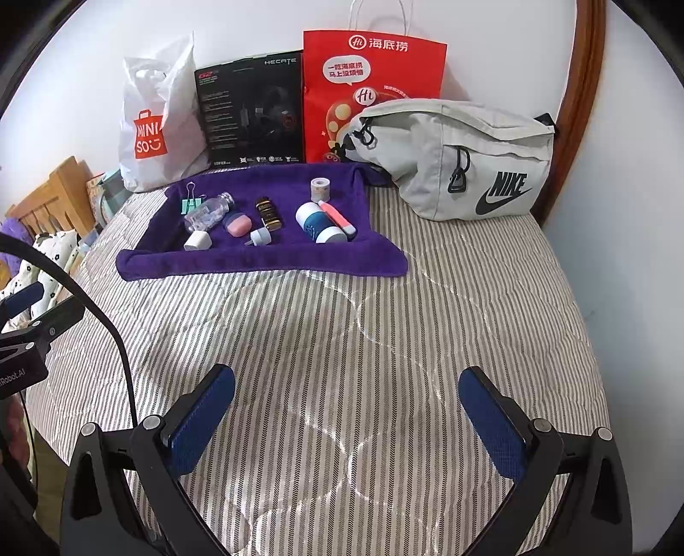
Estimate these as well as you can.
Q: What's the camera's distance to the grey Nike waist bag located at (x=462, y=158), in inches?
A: 11.6 inches.
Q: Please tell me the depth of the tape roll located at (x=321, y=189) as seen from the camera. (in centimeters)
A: 37.0 centimeters.
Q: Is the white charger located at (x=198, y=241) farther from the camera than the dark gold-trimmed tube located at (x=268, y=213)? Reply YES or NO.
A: NO.
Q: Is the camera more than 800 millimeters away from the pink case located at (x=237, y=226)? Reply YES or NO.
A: NO.
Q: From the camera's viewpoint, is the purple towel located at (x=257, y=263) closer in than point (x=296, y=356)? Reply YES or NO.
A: NO.
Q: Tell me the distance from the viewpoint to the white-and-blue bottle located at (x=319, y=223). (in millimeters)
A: 308 millimeters.
